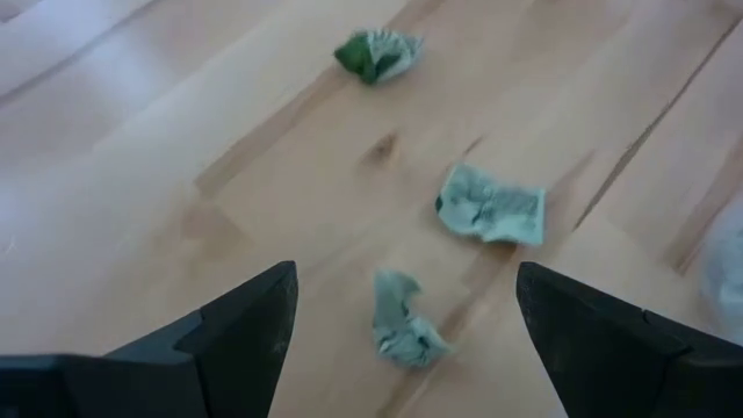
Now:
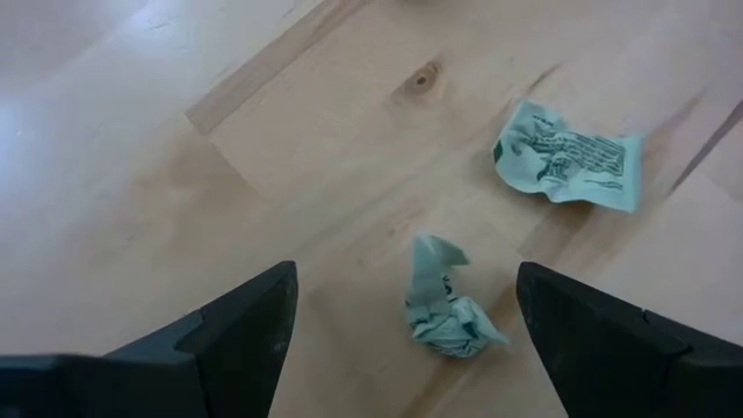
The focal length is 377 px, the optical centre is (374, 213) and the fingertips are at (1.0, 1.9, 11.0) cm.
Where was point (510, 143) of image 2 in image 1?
[449, 196]
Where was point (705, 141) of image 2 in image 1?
[598, 189]
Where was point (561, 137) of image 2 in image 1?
[488, 190]
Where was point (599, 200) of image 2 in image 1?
[520, 237]
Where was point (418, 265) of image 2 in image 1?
[381, 294]
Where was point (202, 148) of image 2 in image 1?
[207, 208]
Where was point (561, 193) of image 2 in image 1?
[490, 233]
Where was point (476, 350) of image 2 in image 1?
[430, 359]
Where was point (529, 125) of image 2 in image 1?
[465, 182]
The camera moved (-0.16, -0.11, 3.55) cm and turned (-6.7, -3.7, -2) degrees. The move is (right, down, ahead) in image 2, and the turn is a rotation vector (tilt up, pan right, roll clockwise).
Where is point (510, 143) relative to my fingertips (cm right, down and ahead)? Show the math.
In image 1: (449, 196)
Lens distortion: small
Without the rotation = (449, 196) rotated by (6.7, 3.7, 2) degrees = (477, 154)
Disparity in x = 477 − 510 = -33 px
Pixels from centre = 477 − 374 = 103 px
Depth = (focal length × move right − pixels from centre × move ahead) ÷ disparity = (377 × (-0.16) − 103 × 3.55) ÷ (-33) = (-60.32 − 365.65) ÷ (-33) = -425.97 ÷ (-33) = 12.9 cm
Right of the camera = (x − centre x) × depth ÷ focal length = (510 − 374) × 12.9 ÷ 377 = 4.7 cm
Down from the camera = (y − centre y) × depth ÷ focal length = (143 − 213) × 12.9 ÷ 377 = -2.4 cm
From the fingertips = (right, down, depth) − fingertips = (4.7, -2.4, 12.9) − (1.0, 1.9, 11.0) = (3.7, -4.3, 1.9) cm
Between the fingers? no
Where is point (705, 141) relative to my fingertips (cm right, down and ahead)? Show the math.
In image 1: (598, 189)
Lens distortion: small
Without the rotation = (598, 189) rotated by (6.7, 3.7, 2) degrees = (637, 151)
Disparity in x = 637 − 705 = -68 px
Pixels from centre = 637 − 374 = 263 px
Depth = (focal length × move right − pixels from centre × move ahead) ÷ disparity = (377 × (-0.16) − 263 × 3.55) ÷ (-68) = (-60.32 − 933.65) ÷ (-68) = -993.97 ÷ (-68) = 14.6 cm
Right of the camera ≈ 13.0 cm
Down from the camera ≈ -2.8 cm
From the fingertips = (right, down, depth) − fingertips = (13.0, -2.8, 14.6) − (1.0, 1.9, 11.0) = (12.0, -4.7, 3.6) cm
Between the fingers? no
